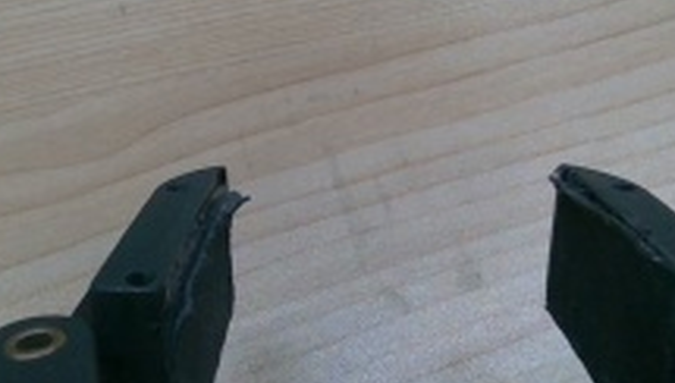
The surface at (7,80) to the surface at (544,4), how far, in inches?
5.5 inches
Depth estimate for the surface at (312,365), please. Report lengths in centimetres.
13.6 centimetres
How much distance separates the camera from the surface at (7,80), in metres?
0.169 metres
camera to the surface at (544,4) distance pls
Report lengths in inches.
7.1 inches
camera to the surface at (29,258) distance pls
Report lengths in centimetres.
14.6 centimetres
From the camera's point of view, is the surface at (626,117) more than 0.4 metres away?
No
